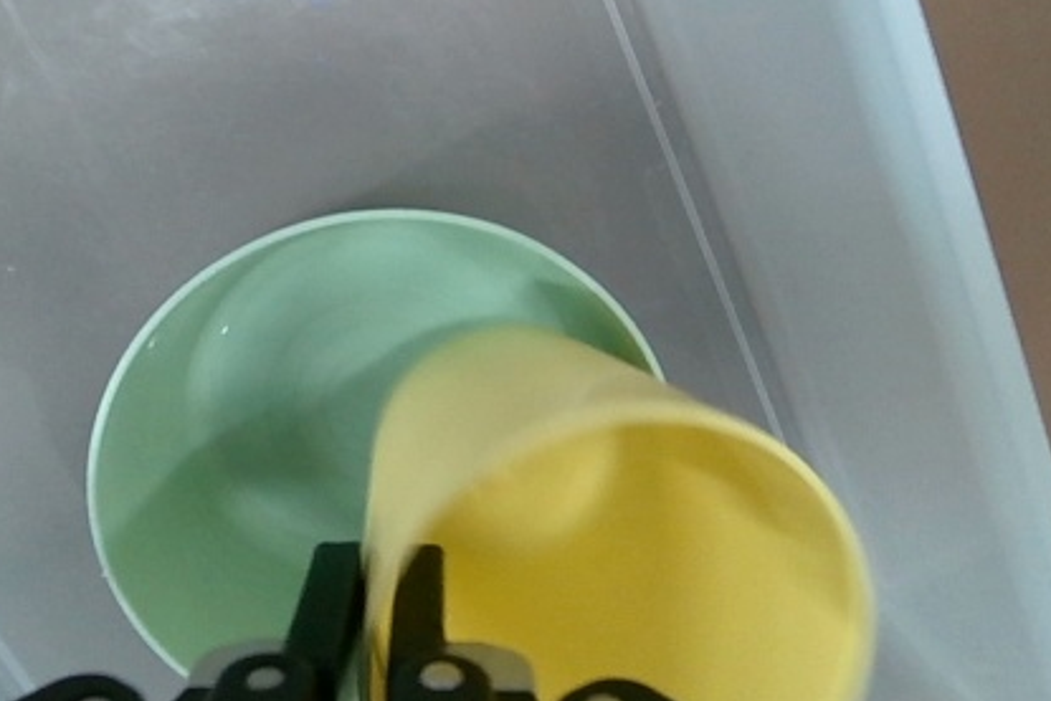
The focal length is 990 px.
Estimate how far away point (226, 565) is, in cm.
22.3
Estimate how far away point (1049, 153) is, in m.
0.24
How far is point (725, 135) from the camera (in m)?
0.23
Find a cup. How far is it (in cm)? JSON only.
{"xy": [631, 535], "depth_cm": 20.6}
